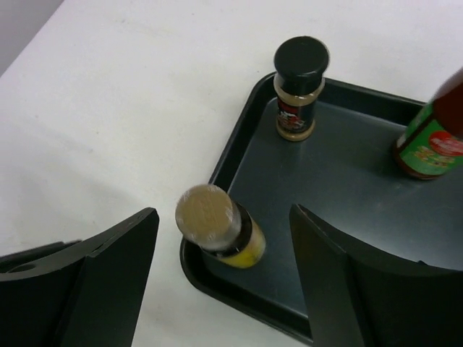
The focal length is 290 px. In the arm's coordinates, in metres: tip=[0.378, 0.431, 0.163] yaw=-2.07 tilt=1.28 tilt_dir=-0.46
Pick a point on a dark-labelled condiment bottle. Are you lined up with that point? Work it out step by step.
Dark-labelled condiment bottle: at (215, 223)
Going straight down, the gripper lands at: (223, 212)
Offset right in the picture ≈ 0.000 m
Offset up in the picture ≈ -0.010 m
Picture right, in the arm's axes = (cos(yaw), sin(yaw)) = (cos(-2.07), sin(-2.07)) = (-0.479, -0.878)
Picture up, in the arm's axes = (-sin(yaw), cos(yaw)) = (0.878, -0.479)
Move = offset right × picture right + offset up × picture up = 0.000 × (-0.479, -0.878) + (-0.010) × (0.878, -0.479) = (-0.009, 0.005) m
New position = tip + move = (0.378, 0.431) + (-0.009, 0.005) = (0.369, 0.436) m
Distance to move = √((-0.009)² + 0.005²) = 0.010 m
Lined up (within 0.02 m)? 0.010 < 0.02, so yes
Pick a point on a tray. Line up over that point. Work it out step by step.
Tray: at (341, 173)
Going straight down, the gripper lands at: (223, 212)
Offset right in the picture ≈ 0.095 m
Offset up in the picture ≈ 0.071 m
Picture right, in the arm's axes = (cos(yaw), sin(yaw)) = (cos(-2.07), sin(-2.07)) = (-0.479, -0.878)
Picture up, in the arm's axes = (-sin(yaw), cos(yaw)) = (0.878, -0.479)
Move = offset right × picture right + offset up × picture up = 0.095 × (-0.479, -0.878) + 0.071 × (0.878, -0.479) = (0.017, -0.117) m
New position = tip + move = (0.378, 0.431) + (0.017, -0.117) = (0.395, 0.314) m
Distance to move = √(0.017² + (-0.117)²) = 0.118 m
Lined up before the move (within 0.02 m)? 0.118 ≥ 0.02, so no
